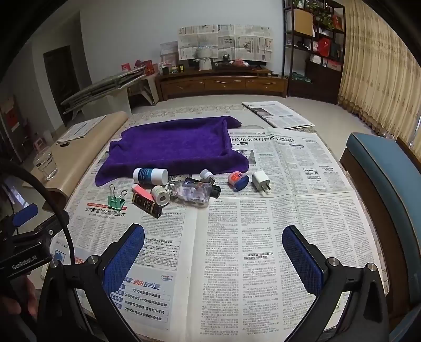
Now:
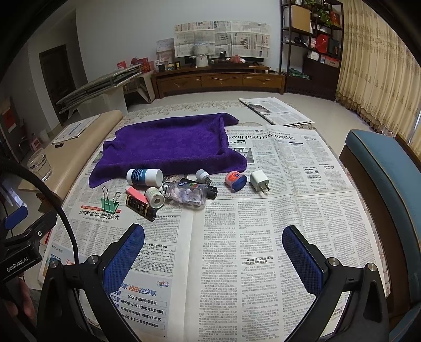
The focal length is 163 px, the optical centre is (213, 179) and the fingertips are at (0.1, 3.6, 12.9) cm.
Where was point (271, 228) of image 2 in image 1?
[272, 225]
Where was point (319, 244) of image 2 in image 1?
[317, 241]
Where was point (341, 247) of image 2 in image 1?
[339, 245]
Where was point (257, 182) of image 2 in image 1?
[258, 182]
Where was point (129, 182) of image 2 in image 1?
[135, 181]
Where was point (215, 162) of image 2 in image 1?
[218, 162]
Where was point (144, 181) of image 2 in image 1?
[151, 180]
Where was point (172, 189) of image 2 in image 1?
[177, 188]
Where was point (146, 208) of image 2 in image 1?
[152, 205]
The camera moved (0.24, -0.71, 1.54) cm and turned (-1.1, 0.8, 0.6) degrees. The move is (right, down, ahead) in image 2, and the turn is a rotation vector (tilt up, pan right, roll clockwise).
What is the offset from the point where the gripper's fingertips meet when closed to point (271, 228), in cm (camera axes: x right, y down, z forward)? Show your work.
Same point in image 1: (272, 225)
Lens distortion: small
Corrected for the turn = (272, 225) rotated by (1.1, -0.8, -0.6) degrees = (270, 221)
Shift in y = 221 − 228 = -7 px, too small to triangulate
Depth ≈ 25.2 cm
Right of the camera ≈ 9.8 cm
Down from the camera ≈ 8.1 cm
From the fingertips = (right, down, depth) − fingertips = (9.8, 8.1, 25.2) − (0.1, 3.6, 12.9) = (9.7, 4.5, 12.3) cm
Between the fingers? no
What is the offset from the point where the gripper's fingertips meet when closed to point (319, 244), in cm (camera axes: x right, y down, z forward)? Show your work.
Same point in image 1: (317, 241)
Lens distortion: too large to triangulate
Depth ≈ 21.8 cm
Right of the camera ≈ 17.9 cm
Down from the camera ≈ 11.0 cm
From the fingertips = (right, down, depth) − fingertips = (17.9, 11.0, 21.8) − (0.1, 3.6, 12.9) = (17.8, 7.4, 8.9) cm
Between the fingers? no
